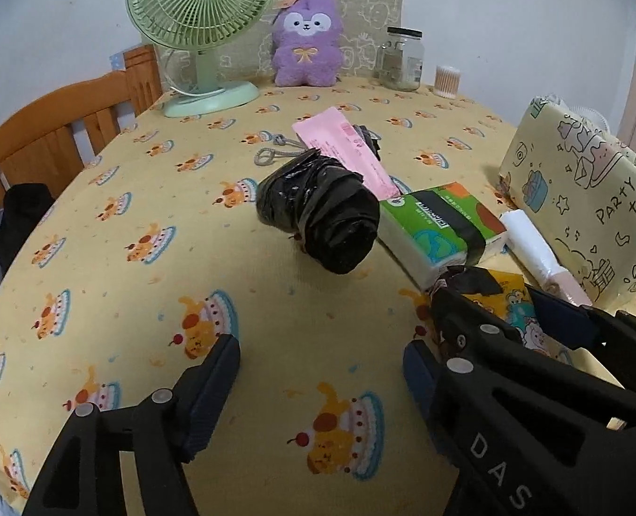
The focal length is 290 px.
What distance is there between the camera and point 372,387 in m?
0.110

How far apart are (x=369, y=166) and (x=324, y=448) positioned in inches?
6.65

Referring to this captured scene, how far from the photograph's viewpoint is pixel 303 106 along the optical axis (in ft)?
1.231

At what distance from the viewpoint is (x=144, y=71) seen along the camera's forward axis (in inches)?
17.65

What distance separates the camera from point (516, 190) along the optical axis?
20.2 cm

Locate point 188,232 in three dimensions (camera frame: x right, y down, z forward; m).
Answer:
(-0.086, -0.017, 0.178)

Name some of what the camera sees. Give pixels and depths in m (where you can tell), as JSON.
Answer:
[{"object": "wooden chair", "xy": [64, 143]}, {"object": "black bag roll", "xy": [321, 218], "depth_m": 0.113}]

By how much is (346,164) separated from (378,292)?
9.3 centimetres

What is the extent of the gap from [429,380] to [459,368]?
19 mm

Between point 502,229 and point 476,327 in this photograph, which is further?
point 502,229

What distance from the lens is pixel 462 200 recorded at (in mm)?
163

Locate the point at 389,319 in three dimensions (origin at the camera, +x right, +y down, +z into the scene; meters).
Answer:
(0.034, 0.029, 0.134)

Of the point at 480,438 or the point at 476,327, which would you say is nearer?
the point at 480,438

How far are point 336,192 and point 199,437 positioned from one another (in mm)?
101

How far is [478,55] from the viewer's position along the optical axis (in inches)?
20.60

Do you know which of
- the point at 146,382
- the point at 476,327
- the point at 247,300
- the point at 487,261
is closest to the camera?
the point at 476,327

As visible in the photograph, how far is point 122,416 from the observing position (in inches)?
2.46

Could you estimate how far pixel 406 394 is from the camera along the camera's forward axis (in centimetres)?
10.7
